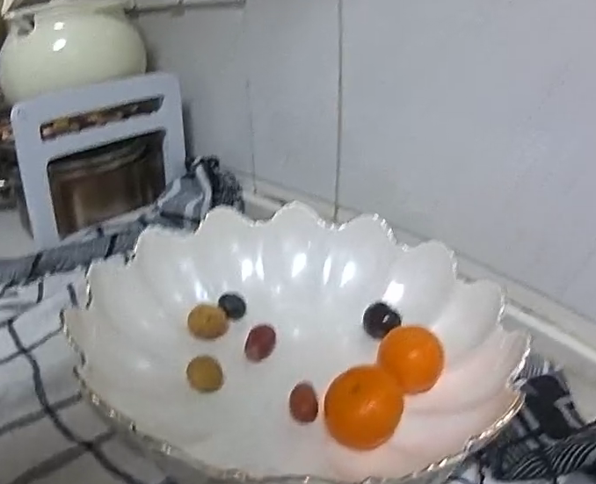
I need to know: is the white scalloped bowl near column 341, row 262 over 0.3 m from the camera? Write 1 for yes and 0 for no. 1
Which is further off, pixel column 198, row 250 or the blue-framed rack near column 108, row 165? The blue-framed rack near column 108, row 165
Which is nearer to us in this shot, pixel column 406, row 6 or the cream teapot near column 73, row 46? Pixel column 406, row 6
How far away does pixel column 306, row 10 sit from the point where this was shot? Approx. 0.441 m
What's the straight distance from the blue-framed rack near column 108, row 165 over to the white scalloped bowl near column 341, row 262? Approx. 0.255 m
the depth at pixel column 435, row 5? Approx. 0.364 m
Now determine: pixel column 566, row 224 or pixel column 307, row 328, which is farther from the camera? Pixel column 307, row 328
